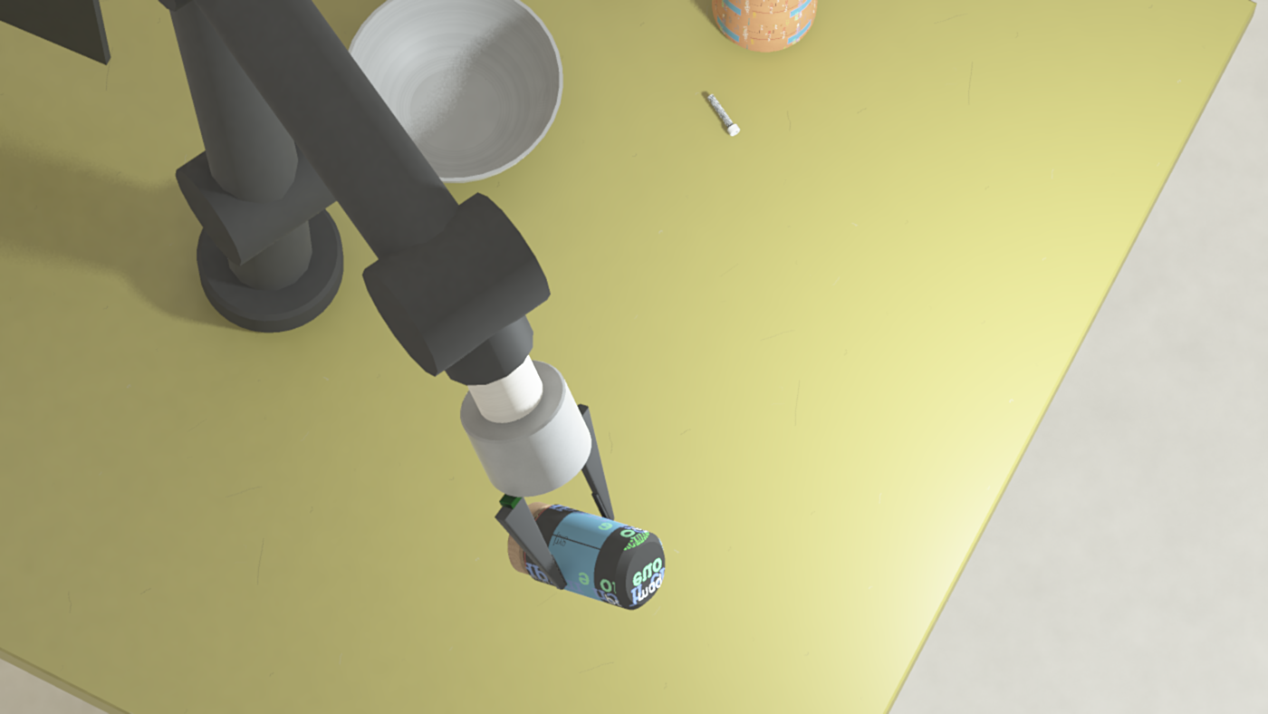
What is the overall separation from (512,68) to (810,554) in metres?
0.496

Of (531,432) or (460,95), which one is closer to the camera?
(531,432)

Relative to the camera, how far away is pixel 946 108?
4.347 metres

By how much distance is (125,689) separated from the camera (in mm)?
4156

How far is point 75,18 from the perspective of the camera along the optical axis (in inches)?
163.81

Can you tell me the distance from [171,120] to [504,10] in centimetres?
29.7

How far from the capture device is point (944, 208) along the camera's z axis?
4.314 metres

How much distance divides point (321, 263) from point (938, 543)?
56.2 cm

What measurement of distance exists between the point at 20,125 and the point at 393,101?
12.45 inches

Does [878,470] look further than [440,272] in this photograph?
Yes

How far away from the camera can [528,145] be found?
428.7cm

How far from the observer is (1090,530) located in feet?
16.604

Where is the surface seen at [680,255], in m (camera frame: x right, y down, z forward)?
(0.039, -0.085, 4.297)

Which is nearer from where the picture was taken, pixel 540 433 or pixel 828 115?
pixel 540 433

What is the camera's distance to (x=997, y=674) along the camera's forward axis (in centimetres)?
500.7

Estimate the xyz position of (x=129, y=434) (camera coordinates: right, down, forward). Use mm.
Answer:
(-417, 64, 4235)

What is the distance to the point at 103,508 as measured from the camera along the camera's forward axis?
165.80 inches

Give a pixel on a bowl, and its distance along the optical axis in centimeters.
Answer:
(464,80), 434.8 centimeters
